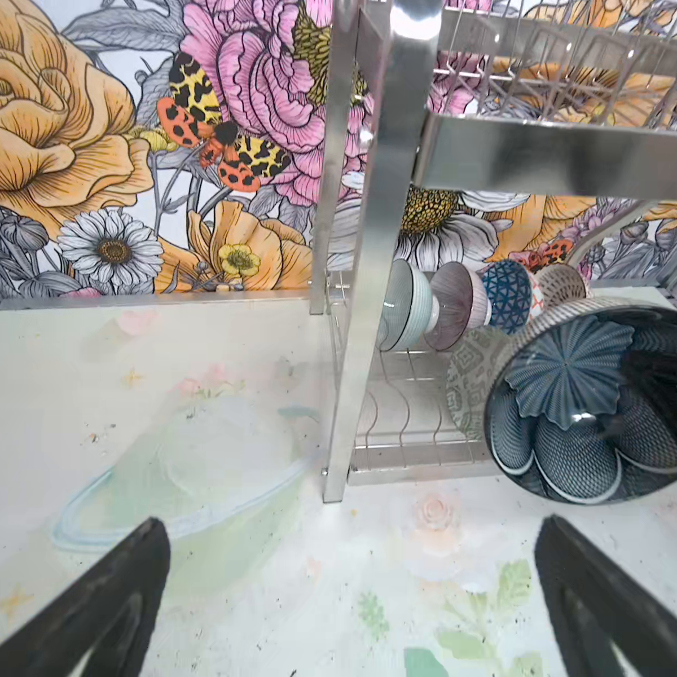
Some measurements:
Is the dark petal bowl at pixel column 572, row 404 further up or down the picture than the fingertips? up
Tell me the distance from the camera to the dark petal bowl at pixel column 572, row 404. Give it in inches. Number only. 9.0
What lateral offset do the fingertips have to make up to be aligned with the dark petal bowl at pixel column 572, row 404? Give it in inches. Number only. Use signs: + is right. 5.2
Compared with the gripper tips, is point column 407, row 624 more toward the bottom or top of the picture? bottom
